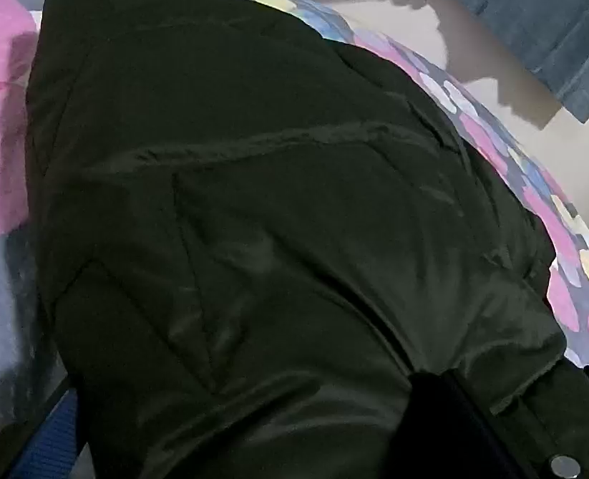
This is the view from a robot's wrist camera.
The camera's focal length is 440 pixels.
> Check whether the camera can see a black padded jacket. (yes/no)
yes
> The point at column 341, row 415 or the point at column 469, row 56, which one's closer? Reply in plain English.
The point at column 341, row 415 is the nearer one.
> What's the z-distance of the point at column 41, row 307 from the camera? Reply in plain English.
Roughly 134 mm.
